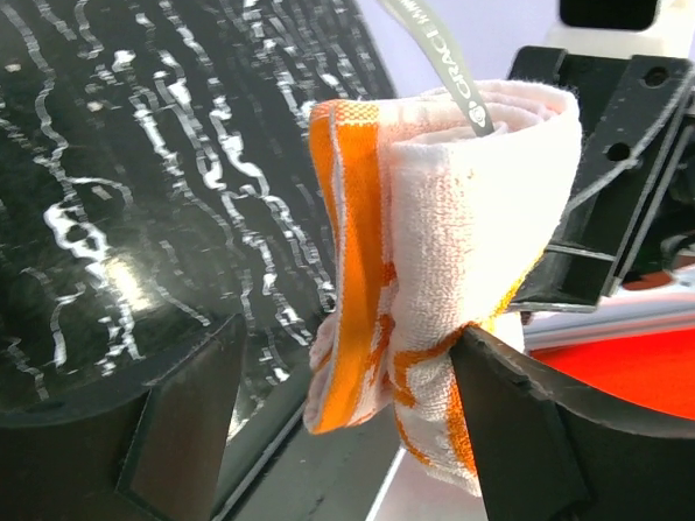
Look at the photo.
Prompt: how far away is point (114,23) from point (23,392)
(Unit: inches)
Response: It's about 10.8 in.

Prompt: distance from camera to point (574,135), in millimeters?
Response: The depth is 113 mm.

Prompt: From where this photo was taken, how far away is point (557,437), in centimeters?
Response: Point (557,437) sits about 7.2 cm away.

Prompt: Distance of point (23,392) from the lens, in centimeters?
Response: About 24.7 cm from the camera.

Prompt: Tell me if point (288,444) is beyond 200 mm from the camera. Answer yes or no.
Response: Yes.

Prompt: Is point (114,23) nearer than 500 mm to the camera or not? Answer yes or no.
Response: Yes.

